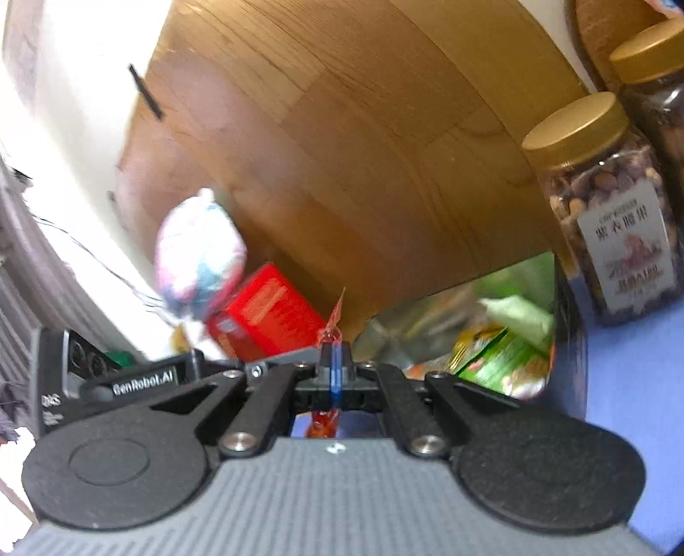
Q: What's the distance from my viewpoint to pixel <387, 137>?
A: Roughly 11.5 in.
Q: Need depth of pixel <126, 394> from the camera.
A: The camera is 4.7 in from pixel <126, 394>.
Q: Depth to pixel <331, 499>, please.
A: Depth: 1.6 in.
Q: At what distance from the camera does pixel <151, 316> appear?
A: Its depth is about 28.6 in.
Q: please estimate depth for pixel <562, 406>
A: 5.2 in from the camera.
